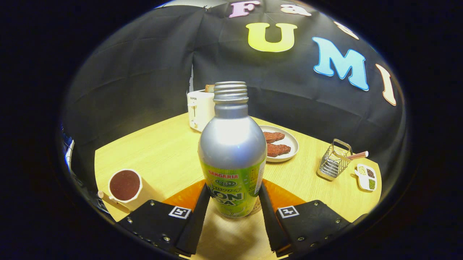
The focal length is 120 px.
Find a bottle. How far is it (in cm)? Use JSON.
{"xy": [232, 152], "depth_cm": 8.0}
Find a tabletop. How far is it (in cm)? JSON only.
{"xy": [158, 152], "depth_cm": 33.5}
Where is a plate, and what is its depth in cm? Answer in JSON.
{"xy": [289, 139], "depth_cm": 36.6}
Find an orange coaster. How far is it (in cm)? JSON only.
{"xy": [186, 197], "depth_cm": 9.4}
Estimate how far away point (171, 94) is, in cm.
80.1
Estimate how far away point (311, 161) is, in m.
0.298
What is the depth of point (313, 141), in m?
0.392
